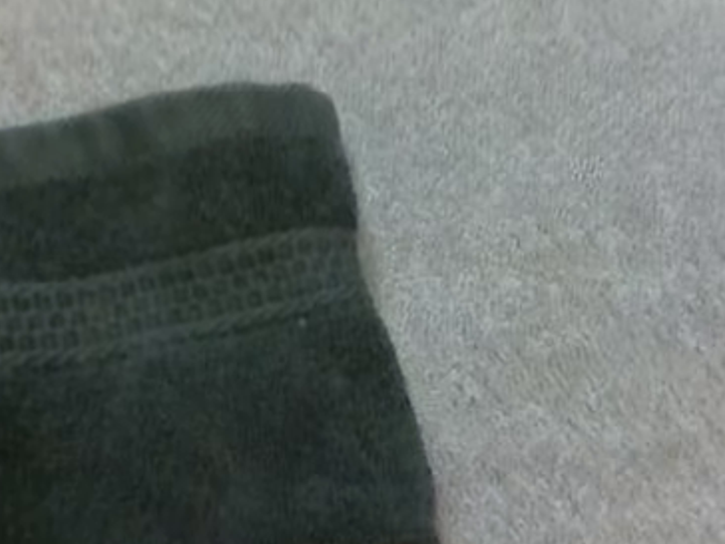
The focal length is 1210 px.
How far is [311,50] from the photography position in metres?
0.408

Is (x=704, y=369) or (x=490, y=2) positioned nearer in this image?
(x=704, y=369)

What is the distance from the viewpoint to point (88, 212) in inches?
14.28

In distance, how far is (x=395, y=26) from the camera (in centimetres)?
41.1

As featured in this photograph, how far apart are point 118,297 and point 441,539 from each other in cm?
11.7

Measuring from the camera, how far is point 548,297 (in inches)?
14.93

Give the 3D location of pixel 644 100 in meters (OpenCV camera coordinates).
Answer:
(0.094, -0.057, 0.402)

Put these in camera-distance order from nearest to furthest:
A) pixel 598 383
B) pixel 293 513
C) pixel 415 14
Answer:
pixel 293 513
pixel 598 383
pixel 415 14

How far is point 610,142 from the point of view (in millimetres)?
397

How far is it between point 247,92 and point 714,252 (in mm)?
154

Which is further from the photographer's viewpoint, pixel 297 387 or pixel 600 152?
pixel 600 152

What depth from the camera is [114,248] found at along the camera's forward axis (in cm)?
36.1

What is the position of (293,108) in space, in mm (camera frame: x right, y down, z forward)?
(-20, -49, 371)

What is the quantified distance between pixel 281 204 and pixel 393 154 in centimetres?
5.2

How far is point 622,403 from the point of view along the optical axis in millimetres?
367

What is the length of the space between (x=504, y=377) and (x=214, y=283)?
0.092 m

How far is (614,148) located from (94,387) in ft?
0.592

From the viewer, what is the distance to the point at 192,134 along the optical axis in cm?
36.3

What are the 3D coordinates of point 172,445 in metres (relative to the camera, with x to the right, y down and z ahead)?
(-0.053, 0.048, 0.341)

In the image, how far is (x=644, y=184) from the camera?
392 mm

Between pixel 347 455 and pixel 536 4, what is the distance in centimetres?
17.2

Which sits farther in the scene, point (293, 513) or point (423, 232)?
point (423, 232)

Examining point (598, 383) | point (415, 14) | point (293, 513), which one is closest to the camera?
point (293, 513)
